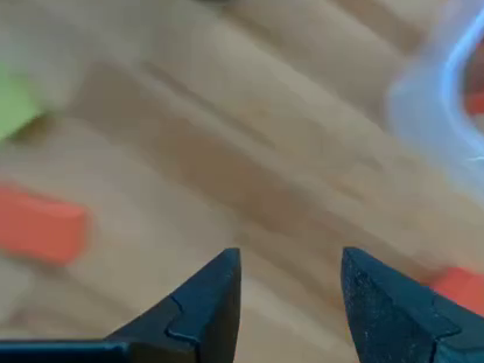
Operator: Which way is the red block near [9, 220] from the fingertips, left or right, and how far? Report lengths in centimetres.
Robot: Estimate: 14.2cm left.
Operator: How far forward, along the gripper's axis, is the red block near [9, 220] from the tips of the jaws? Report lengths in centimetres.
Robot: Approx. 8.6cm.
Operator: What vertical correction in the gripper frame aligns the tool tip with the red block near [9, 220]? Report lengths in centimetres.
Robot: Move the gripper 2.4cm down.
